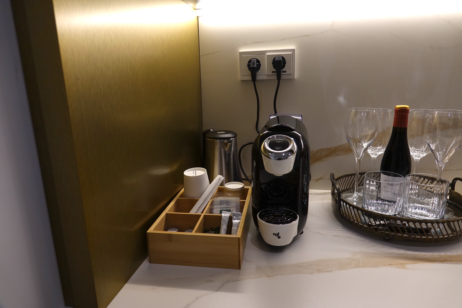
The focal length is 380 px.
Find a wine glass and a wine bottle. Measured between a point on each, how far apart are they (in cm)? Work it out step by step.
Wine glass: pixel (359, 141), depth ≈ 94.5 cm
Wine bottle: pixel (396, 156), depth ≈ 93.4 cm
Gap in the image plane ≈ 9.4 cm
Depth gap = 94.5 - 93.4 = 1.1 cm
Total distance = √(gap in the image plane² + depth gap²) = √(9.4² + 1.1²) = 9.5 cm
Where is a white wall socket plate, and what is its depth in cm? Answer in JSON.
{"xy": [267, 63], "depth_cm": 106.6}
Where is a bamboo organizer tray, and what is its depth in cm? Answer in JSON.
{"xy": [198, 239], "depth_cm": 74.8}
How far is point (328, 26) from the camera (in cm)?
102.4
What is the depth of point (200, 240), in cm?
74.7
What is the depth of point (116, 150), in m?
0.685
